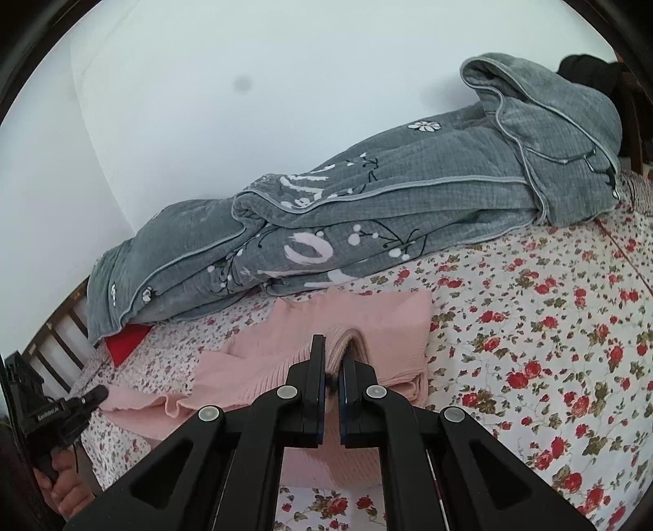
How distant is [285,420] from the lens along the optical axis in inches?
2.73

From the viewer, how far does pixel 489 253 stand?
1.198 ft

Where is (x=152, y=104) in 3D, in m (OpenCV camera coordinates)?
(-0.735, -0.712, 0.647)

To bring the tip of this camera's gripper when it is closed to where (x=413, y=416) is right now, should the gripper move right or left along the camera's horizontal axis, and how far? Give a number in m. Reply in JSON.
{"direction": "right", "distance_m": 0.024}

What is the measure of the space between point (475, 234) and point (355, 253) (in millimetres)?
230

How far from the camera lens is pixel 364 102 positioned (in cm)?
59.9

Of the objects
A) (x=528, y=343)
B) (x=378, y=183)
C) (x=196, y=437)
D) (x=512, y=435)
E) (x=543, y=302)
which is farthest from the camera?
(x=378, y=183)

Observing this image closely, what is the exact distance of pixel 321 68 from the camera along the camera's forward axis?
555mm

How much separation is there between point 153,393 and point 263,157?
0.755 metres

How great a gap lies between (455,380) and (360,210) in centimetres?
32.8

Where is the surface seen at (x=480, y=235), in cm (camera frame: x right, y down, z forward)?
(27.1, -7.8, 39.5)

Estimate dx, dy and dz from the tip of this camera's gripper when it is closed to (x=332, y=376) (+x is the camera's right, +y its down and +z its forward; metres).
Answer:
(0.000, 0.005, -0.029)

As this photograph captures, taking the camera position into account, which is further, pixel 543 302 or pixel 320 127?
pixel 320 127

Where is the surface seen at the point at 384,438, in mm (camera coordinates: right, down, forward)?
(16, 49, 65)

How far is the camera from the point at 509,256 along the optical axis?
0.337 meters

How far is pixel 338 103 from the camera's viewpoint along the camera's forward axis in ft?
2.009

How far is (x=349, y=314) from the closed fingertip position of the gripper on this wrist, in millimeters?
263

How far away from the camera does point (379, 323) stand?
13.25 inches

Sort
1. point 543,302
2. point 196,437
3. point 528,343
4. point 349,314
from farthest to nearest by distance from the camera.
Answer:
1. point 349,314
2. point 543,302
3. point 528,343
4. point 196,437

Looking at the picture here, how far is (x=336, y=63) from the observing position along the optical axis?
54.1 centimetres

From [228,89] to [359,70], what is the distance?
1.417ft

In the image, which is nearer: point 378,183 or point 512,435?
point 512,435

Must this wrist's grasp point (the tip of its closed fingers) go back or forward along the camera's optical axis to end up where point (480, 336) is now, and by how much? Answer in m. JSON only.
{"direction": "forward", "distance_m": 0.128}

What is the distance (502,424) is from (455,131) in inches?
21.15

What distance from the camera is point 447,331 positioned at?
0.290 m

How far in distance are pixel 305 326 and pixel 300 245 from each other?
6.45 inches

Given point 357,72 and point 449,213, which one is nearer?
point 449,213
